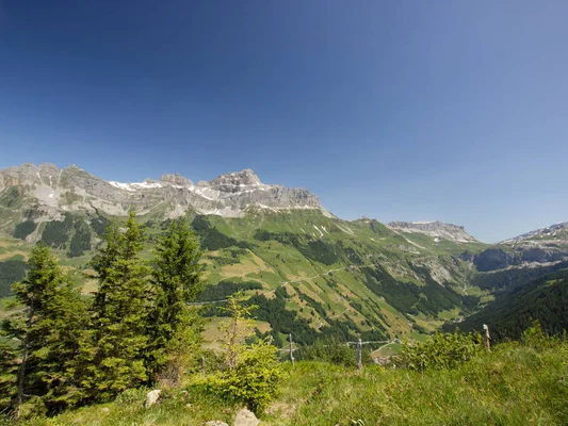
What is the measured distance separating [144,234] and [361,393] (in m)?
27.0

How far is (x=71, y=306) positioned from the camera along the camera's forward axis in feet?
85.8

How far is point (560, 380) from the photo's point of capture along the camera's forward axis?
5.06m

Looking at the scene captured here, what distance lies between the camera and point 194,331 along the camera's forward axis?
27.1 meters

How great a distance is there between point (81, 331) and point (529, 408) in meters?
31.1

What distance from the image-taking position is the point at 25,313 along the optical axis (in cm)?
2585

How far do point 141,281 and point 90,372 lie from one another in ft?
27.1

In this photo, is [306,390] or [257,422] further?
[306,390]

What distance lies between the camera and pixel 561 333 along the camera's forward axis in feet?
32.3

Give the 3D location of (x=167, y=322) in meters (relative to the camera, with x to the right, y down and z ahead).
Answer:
(-11.73, 11.13, 26.25)

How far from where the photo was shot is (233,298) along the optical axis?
13.3 metres

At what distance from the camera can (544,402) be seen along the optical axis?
4882 millimetres

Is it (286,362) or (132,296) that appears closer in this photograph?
(286,362)

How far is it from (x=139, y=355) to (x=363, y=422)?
2592 cm

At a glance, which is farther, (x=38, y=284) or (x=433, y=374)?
(x=38, y=284)

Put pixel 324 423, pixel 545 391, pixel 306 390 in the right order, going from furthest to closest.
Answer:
1. pixel 306 390
2. pixel 324 423
3. pixel 545 391

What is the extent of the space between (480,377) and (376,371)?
5205 millimetres

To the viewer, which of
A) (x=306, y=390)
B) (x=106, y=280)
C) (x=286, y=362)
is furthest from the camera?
(x=106, y=280)

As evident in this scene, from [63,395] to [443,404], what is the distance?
103ft

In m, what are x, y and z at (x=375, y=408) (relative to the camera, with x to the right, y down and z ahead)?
(2.29, 4.91, 6.45)

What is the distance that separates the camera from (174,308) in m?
26.1

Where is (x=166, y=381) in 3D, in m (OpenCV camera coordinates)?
(-8.75, 12.68, 19.38)

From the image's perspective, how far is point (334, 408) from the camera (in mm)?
7400
